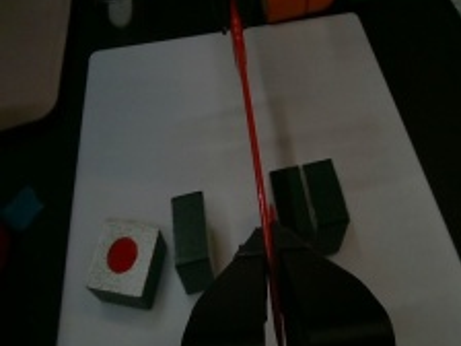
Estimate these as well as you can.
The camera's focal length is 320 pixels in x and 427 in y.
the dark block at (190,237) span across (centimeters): 2
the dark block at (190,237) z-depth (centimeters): 19
